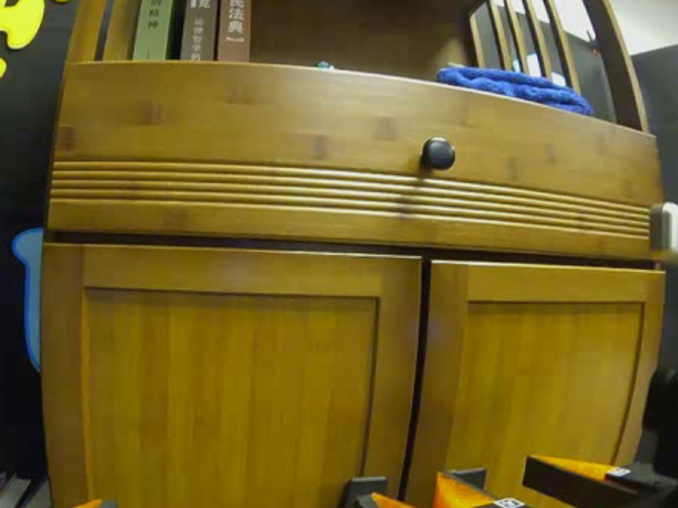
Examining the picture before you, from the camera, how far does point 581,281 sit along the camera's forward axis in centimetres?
39.6

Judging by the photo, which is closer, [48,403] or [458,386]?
[48,403]

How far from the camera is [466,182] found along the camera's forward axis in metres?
0.377

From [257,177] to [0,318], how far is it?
0.607 metres

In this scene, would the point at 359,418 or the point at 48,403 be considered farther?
the point at 359,418

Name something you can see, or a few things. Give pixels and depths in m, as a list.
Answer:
- blue cloth (516, 86): 0.496 m
- dark knob (439, 153): 0.356 m

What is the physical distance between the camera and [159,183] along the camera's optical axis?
1.051 feet

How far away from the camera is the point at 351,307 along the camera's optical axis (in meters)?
0.355

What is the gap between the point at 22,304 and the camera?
665 millimetres

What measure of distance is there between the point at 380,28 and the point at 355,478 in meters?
0.811

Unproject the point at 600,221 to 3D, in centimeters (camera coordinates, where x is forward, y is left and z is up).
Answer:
(40.1, -24.2, 3.4)

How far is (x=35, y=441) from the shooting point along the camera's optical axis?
0.662 meters

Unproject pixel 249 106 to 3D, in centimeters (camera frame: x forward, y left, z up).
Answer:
(34.4, 6.2, 12.6)

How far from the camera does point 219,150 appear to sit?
0.334 m

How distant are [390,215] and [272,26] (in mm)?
591

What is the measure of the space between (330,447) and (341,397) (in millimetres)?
47

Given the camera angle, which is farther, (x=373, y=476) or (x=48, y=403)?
(x=373, y=476)

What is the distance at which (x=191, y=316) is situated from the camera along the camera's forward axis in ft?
1.068
